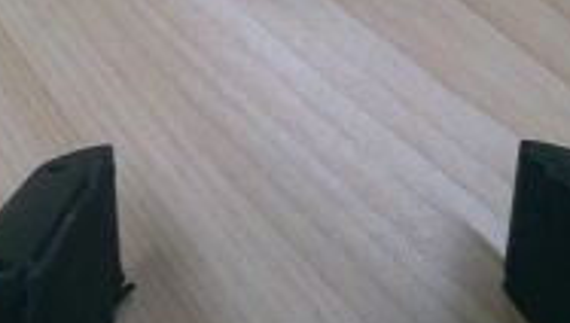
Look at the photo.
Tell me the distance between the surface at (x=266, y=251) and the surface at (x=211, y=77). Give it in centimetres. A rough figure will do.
4 cm.
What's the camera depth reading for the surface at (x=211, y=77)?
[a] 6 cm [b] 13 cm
b
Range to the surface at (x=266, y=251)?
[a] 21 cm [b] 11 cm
b
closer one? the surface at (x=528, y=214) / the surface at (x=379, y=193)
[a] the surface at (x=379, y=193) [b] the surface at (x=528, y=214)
b
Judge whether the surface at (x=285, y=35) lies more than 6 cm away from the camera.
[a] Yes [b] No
a
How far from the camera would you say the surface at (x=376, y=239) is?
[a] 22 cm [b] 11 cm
b
